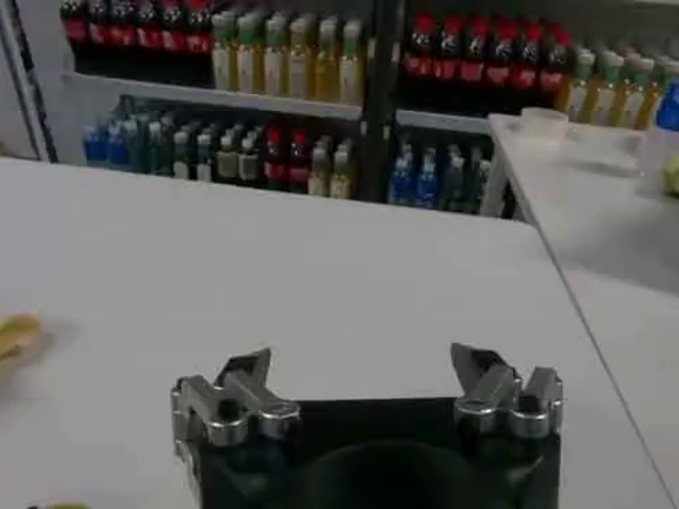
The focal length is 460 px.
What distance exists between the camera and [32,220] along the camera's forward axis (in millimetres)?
526

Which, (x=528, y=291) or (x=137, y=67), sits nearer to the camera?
(x=528, y=291)

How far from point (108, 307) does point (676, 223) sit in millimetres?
753

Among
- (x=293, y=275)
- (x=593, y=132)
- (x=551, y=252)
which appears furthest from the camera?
(x=593, y=132)

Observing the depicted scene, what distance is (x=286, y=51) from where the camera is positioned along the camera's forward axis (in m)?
1.27

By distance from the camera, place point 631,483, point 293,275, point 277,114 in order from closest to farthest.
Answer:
point 631,483, point 293,275, point 277,114

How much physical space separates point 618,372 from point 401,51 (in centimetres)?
103.6

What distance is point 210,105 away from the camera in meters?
1.56

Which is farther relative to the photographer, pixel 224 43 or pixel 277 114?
pixel 277 114

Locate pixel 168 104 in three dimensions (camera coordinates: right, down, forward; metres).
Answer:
(-0.579, -0.506, 1.568)

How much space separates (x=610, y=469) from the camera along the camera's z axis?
304mm

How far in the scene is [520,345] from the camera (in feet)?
1.33

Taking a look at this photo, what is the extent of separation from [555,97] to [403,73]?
0.42m

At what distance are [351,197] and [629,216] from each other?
0.87 metres

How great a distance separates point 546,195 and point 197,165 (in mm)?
1092

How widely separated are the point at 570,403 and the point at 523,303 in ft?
0.42

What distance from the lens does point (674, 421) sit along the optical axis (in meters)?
0.34

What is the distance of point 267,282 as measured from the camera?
1.508 ft

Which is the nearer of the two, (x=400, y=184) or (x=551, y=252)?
(x=551, y=252)

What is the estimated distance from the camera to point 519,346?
1.327ft

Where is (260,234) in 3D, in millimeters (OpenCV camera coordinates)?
(-91, -23, 535)

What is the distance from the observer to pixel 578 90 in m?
1.19

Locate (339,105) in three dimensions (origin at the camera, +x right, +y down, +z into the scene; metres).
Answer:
(0.000, -0.415, 1.289)
